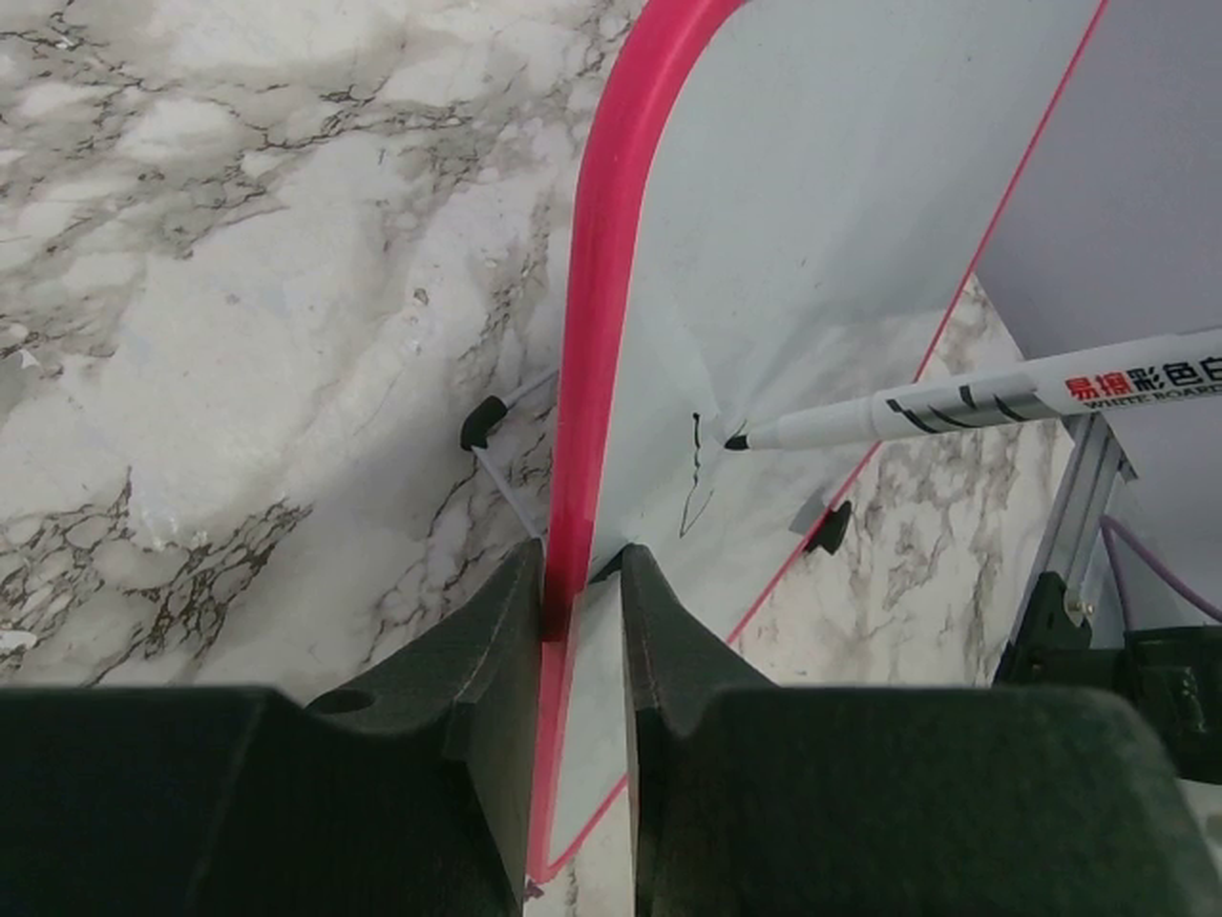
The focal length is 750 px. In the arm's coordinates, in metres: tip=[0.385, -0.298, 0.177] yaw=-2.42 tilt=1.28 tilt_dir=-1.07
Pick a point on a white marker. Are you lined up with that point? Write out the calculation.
White marker: pixel (1169, 367)
Where the gripper would land if it went straight down: (346, 638)
Error right in the picture ≈ 0.046 m
Error up in the picture ≈ 0.019 m
Picture right, in the arm's axes = (cos(yaw), sin(yaw)) = (cos(-2.42), sin(-2.42)) = (-0.751, -0.661)
Picture up, in the arm's axes = (-sin(yaw), cos(yaw)) = (0.661, -0.751)
Move = error right · picture right + error up · picture up = 0.046 · (-0.751, -0.661) + 0.019 · (0.661, -0.751) = (-0.022, -0.045) m
Target = tip + move = (0.385, -0.298) + (-0.022, -0.045) = (0.363, -0.343) m
Length of the move = √((-0.022)² + (-0.045)²) = 0.050 m
Lined up (within 0.02 m)? 0.050 ≥ 0.02, so no
